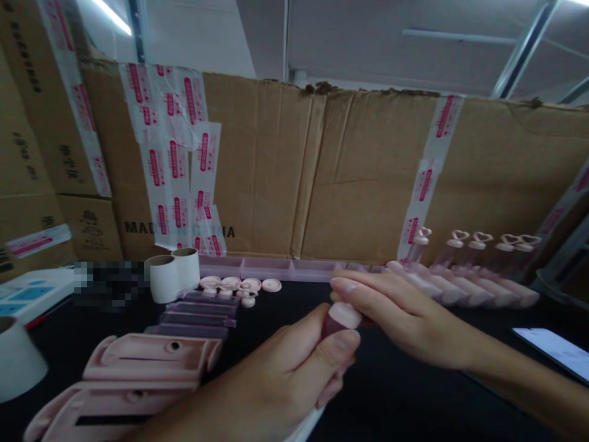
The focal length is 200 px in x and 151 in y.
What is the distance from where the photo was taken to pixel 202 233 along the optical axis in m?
0.425

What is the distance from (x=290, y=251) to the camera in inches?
18.24

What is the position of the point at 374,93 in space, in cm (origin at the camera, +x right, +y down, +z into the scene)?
(13.3, -28.2, 34.8)

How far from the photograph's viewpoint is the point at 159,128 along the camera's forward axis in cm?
33.6

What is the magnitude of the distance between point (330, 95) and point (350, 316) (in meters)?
0.424

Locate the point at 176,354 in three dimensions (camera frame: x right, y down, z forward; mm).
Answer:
(-148, 221, 239)

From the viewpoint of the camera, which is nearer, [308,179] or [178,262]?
[178,262]

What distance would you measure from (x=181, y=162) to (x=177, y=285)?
0.970 feet

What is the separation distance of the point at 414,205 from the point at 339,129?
0.261m

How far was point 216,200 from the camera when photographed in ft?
1.310

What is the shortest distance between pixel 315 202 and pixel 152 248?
386 millimetres

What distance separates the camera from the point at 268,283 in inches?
15.91

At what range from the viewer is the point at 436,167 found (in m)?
0.418

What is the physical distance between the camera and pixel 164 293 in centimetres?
32.8

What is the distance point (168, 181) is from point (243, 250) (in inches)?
9.55

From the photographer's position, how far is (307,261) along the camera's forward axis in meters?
0.484

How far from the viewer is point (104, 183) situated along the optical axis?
0.359m

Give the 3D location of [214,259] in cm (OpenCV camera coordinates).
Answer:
(-18.7, 11.8, 45.5)

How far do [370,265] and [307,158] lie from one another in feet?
1.154

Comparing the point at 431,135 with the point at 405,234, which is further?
the point at 405,234

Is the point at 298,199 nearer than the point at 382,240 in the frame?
Yes
